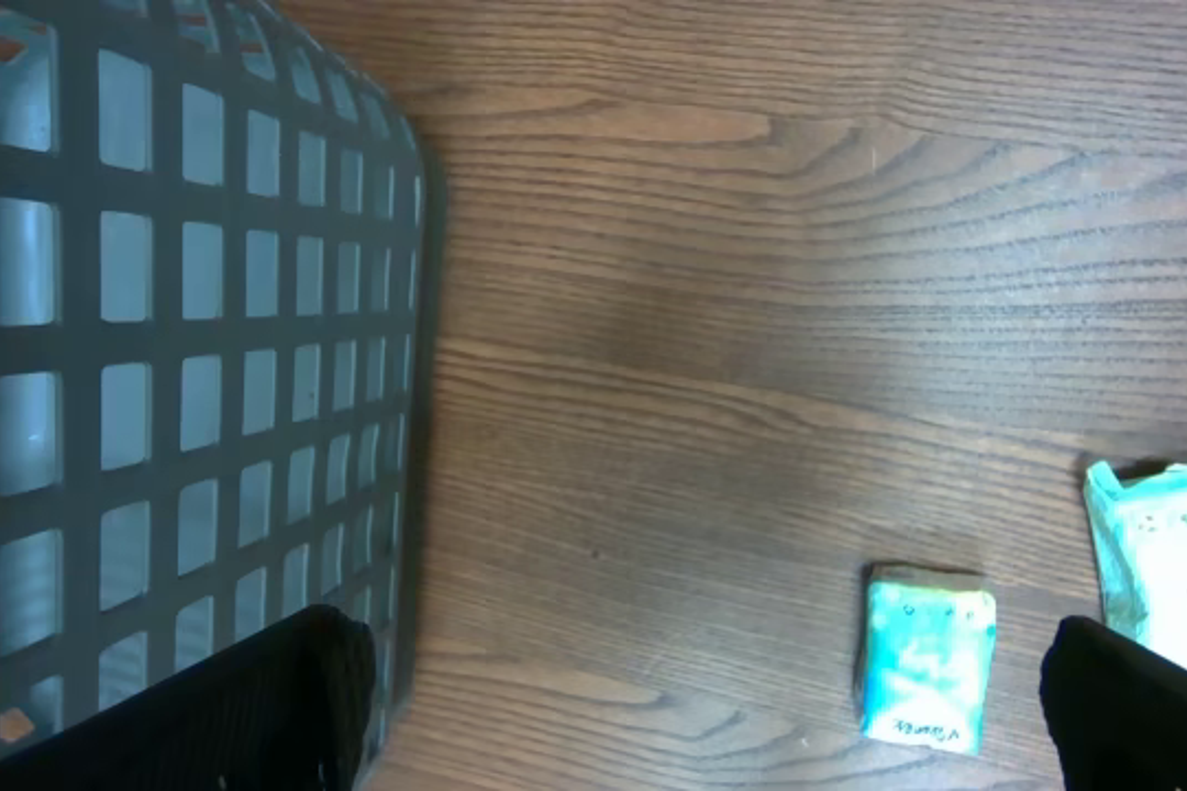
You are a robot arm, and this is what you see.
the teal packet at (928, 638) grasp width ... 5.2 centimeters
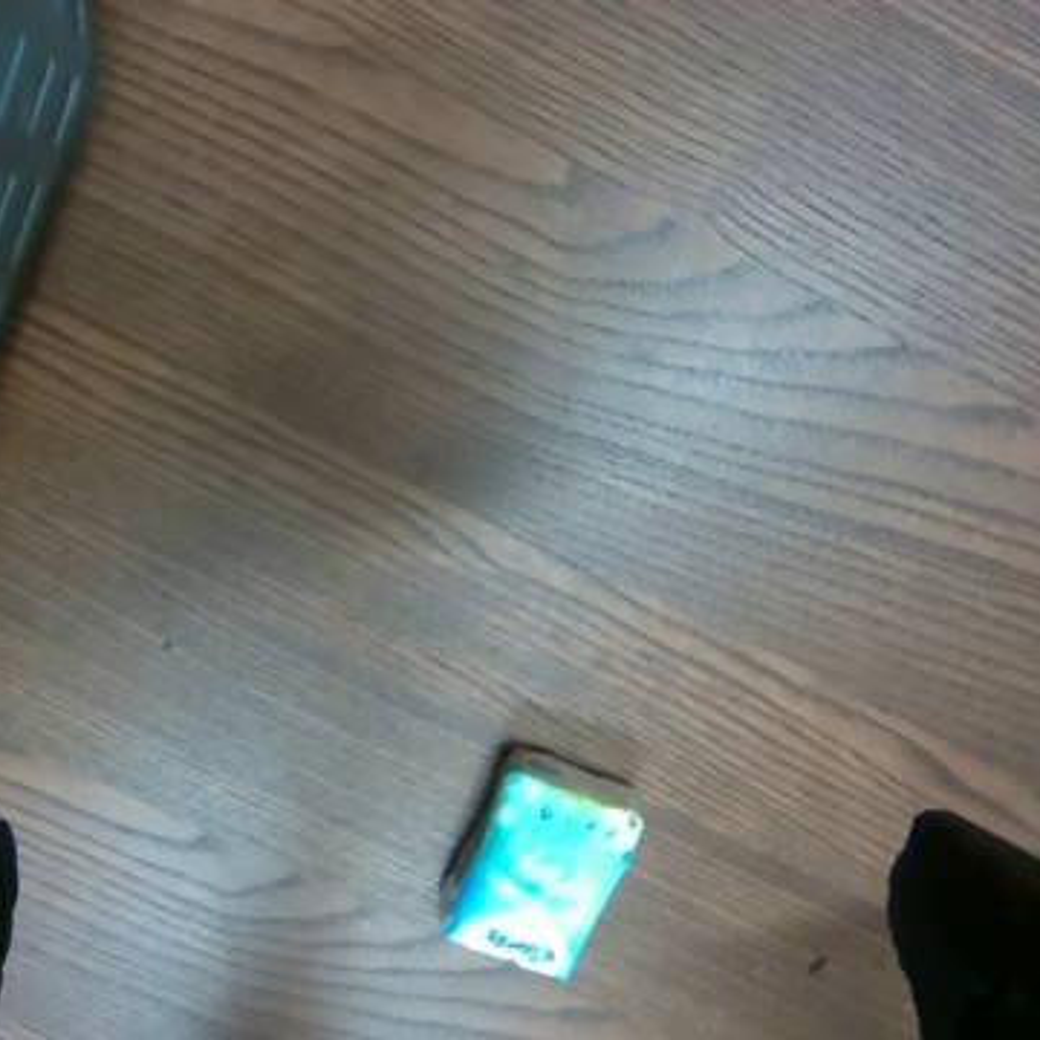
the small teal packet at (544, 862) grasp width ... 5.5 centimeters
